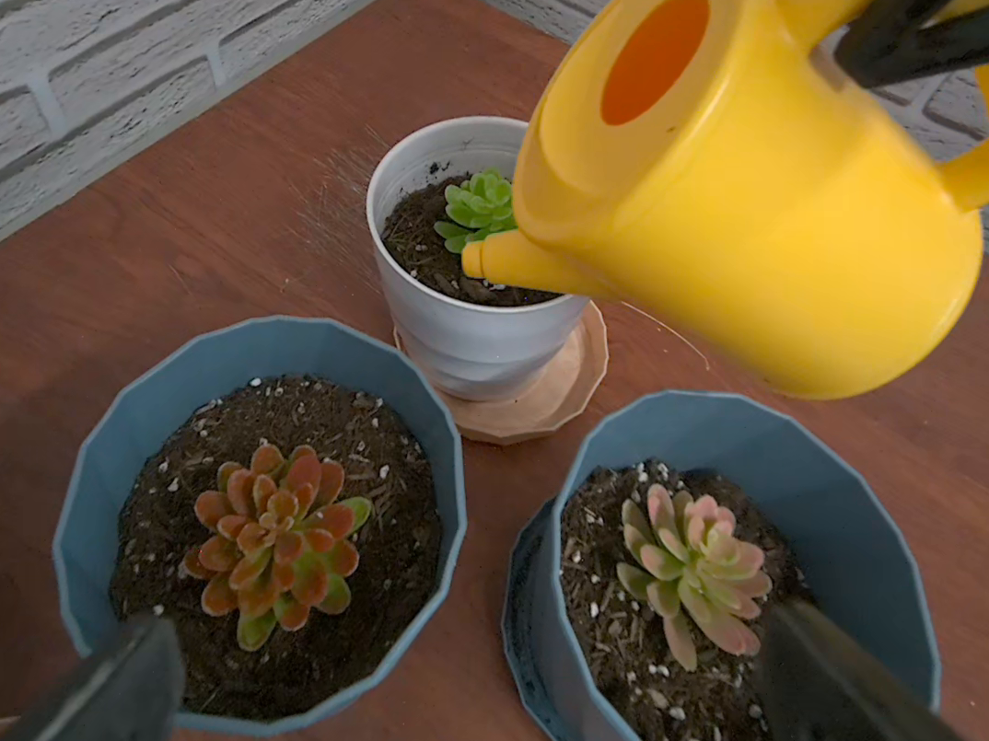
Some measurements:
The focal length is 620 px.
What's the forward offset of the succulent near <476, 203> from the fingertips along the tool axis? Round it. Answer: 10 inches.
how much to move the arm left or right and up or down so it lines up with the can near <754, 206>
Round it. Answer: Right by 3 inches, up by 1 inch.
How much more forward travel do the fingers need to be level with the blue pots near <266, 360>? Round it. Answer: 7 inches.
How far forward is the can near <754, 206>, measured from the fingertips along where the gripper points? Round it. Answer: 3 inches.
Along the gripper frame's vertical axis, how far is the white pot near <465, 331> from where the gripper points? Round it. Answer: You'd move 3 inches down.
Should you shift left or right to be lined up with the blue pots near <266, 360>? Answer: Left.
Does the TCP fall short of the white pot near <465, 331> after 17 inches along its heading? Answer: No.
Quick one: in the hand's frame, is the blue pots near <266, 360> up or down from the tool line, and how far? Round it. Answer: Shift 3 inches down.
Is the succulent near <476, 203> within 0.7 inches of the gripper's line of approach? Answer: No.
